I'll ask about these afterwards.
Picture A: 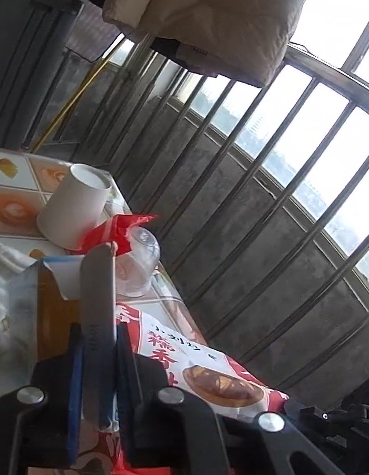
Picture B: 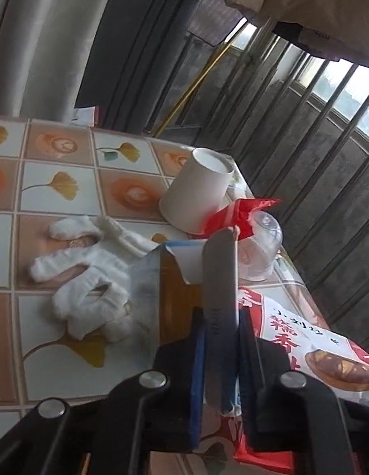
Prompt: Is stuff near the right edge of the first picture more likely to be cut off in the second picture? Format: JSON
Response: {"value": "yes"}

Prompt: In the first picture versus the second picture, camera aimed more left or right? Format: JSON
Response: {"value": "right"}

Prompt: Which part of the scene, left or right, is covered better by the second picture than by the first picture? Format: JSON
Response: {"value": "left"}

